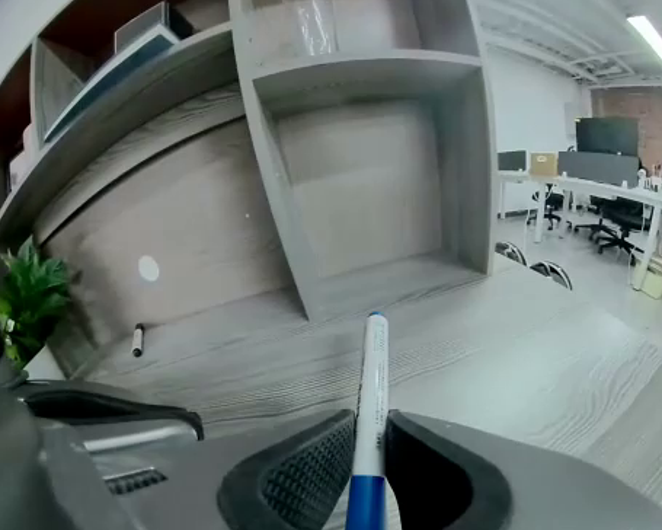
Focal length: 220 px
How far from the camera would you say the spot at (476, 393) is (centimeters)? Return JSON.
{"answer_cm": 11.9}
depth of the spot at (198, 351)
Measure in centimeters. Return JSON.
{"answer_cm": 27.3}
Which is nearer to the camera, would you say: the spot at (272, 157) or the spot at (285, 273)? Return JSON.
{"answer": "spot at (272, 157)"}
